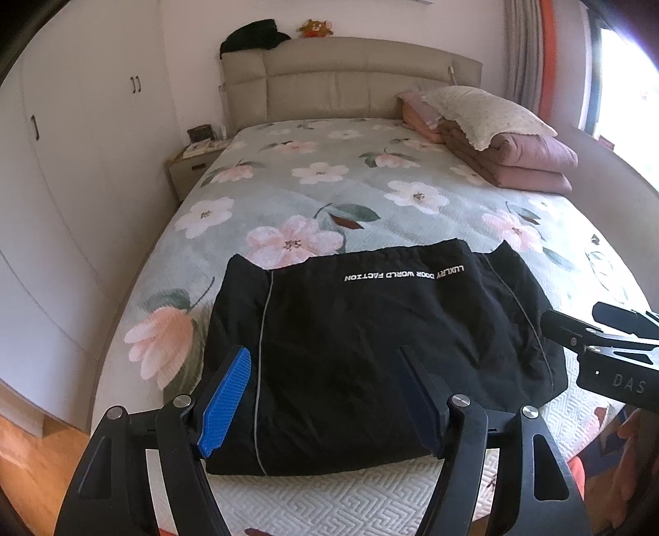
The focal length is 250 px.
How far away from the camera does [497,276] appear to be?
341 mm

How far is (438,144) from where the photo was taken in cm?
111.3

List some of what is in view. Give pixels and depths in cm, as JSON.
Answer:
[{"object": "headboard", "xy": [354, 83], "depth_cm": 131.2}, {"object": "bed", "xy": [330, 182], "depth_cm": 74.9}, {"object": "nightstand", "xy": [194, 161], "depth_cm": 147.1}, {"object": "pillow", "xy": [486, 115], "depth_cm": 74.2}, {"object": "black jacket", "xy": [371, 342], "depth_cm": 25.6}]

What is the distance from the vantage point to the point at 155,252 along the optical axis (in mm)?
550

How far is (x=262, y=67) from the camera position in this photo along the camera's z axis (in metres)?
1.199

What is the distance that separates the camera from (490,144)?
760 millimetres

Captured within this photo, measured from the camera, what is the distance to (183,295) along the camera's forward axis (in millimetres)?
440

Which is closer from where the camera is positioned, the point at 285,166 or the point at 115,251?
the point at 285,166

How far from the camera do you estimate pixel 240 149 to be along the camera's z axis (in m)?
1.098

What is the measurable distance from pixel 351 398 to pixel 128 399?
36.1cm

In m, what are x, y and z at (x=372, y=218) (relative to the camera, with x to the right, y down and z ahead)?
(0.116, -0.149, 0.582)

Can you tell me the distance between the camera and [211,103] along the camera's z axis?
1473mm

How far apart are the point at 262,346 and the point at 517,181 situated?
111.0 cm

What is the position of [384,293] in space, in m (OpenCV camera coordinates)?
(0.073, 0.015, 0.295)

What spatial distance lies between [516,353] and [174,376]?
1.610ft

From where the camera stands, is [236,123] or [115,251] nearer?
[115,251]

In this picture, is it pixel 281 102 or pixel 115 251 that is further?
pixel 281 102

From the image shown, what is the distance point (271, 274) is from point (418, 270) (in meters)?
0.209
